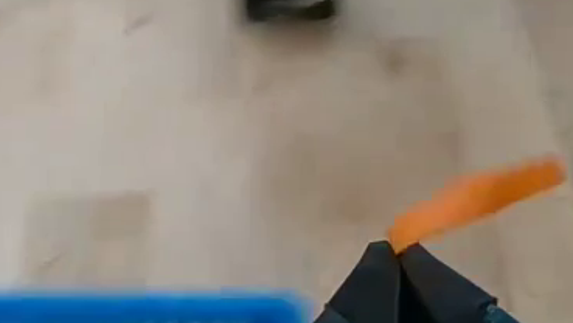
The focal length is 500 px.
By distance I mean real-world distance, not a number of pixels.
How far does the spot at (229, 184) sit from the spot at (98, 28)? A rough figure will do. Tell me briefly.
They're about 112 millimeters apart.
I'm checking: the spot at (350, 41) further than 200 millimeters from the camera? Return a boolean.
true
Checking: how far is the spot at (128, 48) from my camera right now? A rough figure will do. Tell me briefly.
Somewhere near 262 millimeters.
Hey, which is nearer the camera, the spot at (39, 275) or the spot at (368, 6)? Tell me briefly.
The spot at (39, 275) is the nearer one.
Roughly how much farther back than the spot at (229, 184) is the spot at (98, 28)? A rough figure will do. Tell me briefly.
Depth difference is 45 millimeters.
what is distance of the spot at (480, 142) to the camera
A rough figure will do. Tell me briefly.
230 millimeters.
